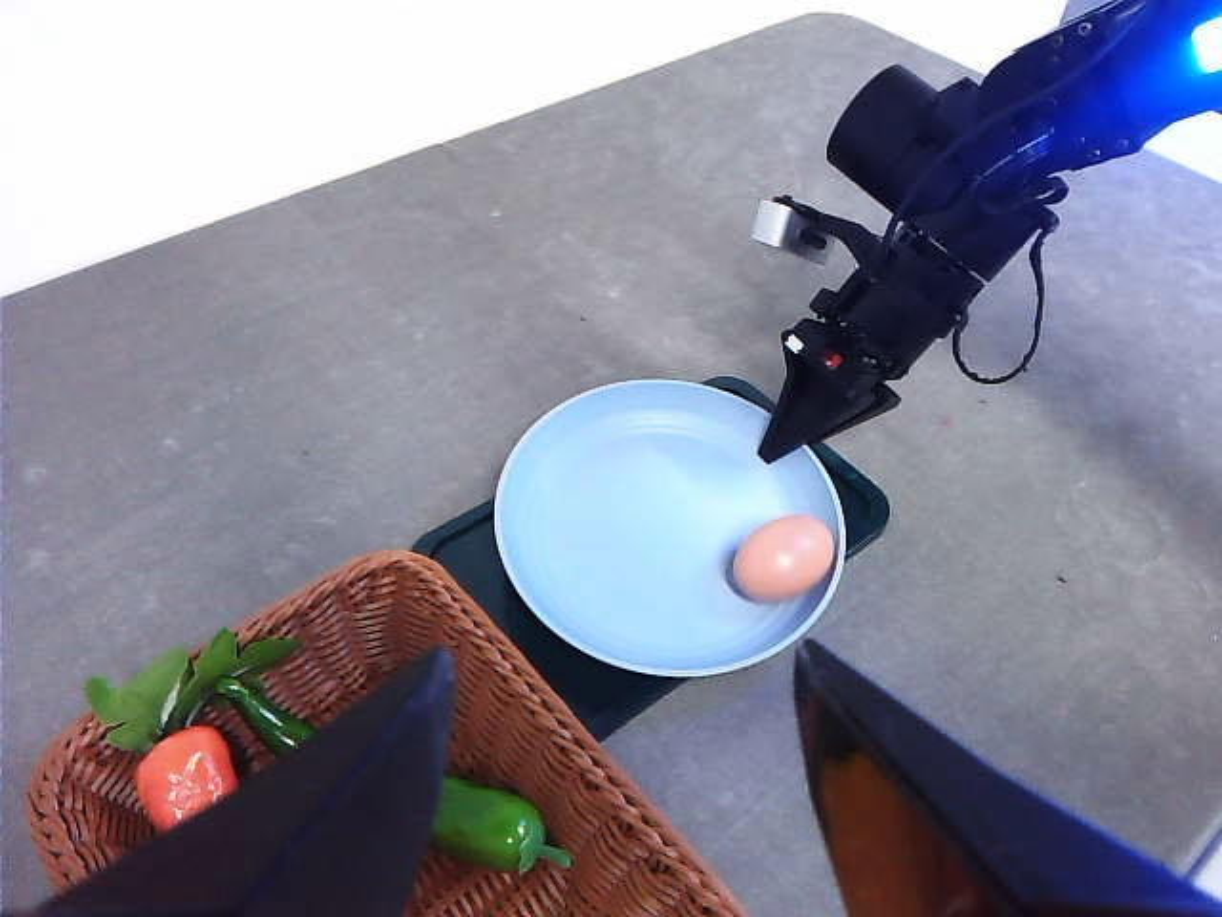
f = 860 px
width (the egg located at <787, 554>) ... 2.5 inches
